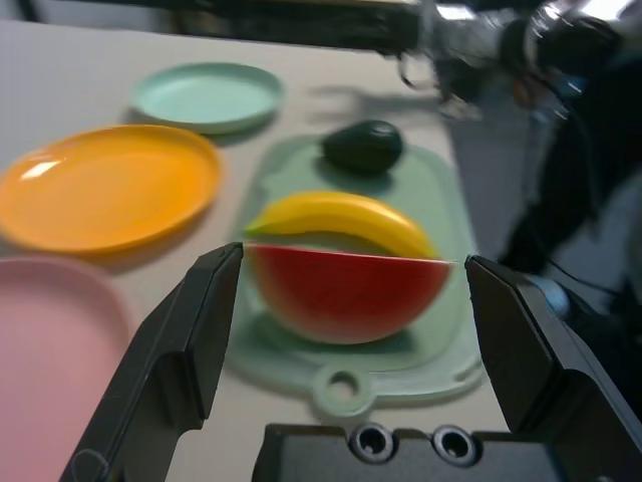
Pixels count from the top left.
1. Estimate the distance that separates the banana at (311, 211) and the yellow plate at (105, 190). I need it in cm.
20.8 centimetres or so.
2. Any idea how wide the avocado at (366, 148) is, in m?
0.052 metres, roughly.
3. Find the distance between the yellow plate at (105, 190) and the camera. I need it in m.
0.383 metres or so.
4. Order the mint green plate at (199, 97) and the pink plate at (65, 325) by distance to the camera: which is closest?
That would be the pink plate.
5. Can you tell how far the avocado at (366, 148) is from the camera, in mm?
Roughly 398 millimetres.
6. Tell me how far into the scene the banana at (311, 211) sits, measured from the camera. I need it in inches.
The depth is 13.4 inches.
